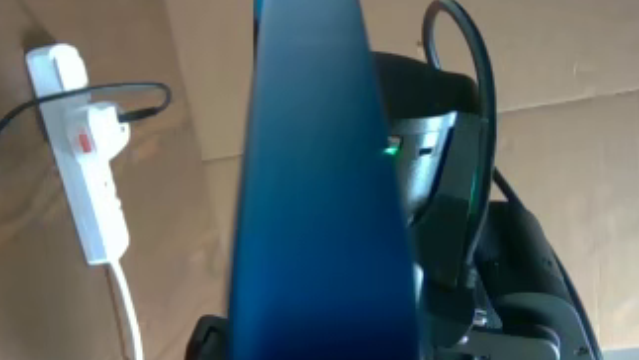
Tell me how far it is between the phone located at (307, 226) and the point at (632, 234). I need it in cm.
102.6
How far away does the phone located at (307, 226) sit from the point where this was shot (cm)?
6.1
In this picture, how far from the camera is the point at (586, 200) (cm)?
96.3
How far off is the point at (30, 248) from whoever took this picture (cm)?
51.7
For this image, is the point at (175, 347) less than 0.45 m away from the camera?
no
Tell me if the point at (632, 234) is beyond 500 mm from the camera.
yes
